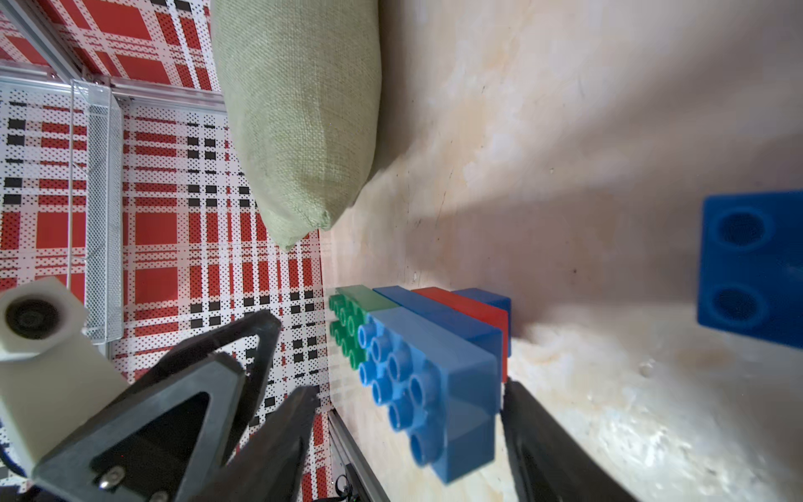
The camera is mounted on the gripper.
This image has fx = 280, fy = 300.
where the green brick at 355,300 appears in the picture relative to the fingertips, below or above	above
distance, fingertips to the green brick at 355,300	0.06 metres
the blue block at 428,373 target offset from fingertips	right 0.01 metres, up 0.02 metres, back 0.00 metres
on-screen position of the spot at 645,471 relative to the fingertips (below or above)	below
